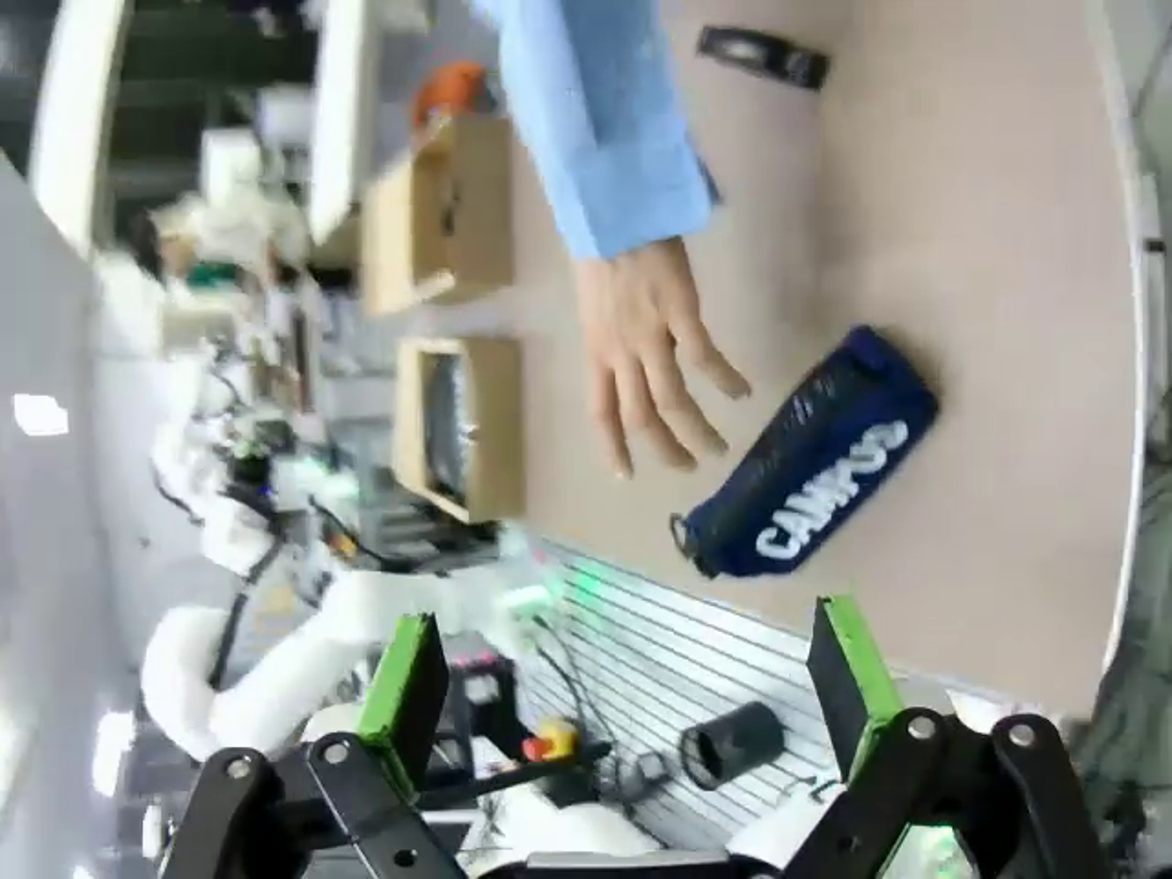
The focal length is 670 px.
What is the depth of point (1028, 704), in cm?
33.7
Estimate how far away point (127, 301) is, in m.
5.09
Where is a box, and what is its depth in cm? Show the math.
Pixel: (489, 495)
Endpoints: (457, 339), (457, 519)
Apparent size = 519 − 339 = 180 px
Actual size ≈ 24.8 cm
Distance = focal length × actual size / apparent size = 670 × 24.8 / 180 = 92.3 cm
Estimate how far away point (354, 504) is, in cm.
263.4
